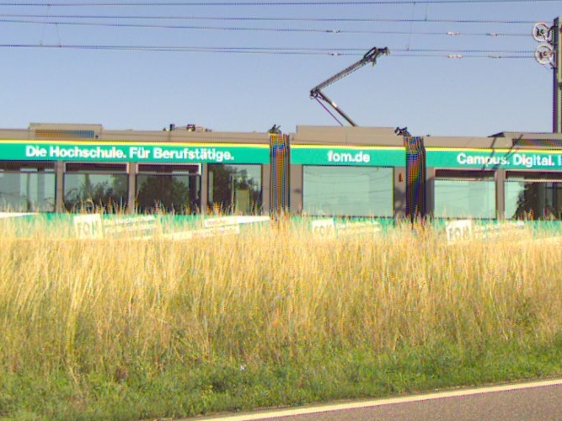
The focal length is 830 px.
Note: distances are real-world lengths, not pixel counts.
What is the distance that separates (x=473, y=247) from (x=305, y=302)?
125 inches

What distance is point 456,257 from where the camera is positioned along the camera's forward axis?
11.7 metres

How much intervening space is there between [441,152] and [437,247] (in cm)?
805

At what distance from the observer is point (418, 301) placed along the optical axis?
10226 millimetres

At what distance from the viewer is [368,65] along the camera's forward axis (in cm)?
2210

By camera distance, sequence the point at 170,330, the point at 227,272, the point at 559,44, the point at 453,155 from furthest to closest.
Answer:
the point at 559,44 → the point at 453,155 → the point at 227,272 → the point at 170,330

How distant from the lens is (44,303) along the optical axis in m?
8.25

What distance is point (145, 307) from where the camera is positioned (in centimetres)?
854

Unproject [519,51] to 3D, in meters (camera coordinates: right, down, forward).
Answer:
(7.14, -4.63, 25.95)

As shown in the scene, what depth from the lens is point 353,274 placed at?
1024 centimetres

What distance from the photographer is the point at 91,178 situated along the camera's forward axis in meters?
20.2

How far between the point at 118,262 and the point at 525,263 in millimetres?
5486

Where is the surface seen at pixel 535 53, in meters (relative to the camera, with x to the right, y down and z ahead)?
(7.62, -4.56, 25.95)

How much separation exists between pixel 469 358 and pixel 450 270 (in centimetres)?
374

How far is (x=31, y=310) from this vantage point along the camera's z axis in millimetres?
8809

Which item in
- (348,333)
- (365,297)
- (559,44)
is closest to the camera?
(348,333)

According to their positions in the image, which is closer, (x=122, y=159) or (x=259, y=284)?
(x=259, y=284)

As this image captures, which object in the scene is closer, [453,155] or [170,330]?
[170,330]

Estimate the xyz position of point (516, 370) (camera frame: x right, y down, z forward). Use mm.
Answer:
(2181, 1439, 8001)

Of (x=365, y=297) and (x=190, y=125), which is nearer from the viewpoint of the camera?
(x=365, y=297)

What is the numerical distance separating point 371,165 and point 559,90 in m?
6.93

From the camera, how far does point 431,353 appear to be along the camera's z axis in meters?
7.74

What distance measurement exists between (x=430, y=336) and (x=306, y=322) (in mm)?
1383
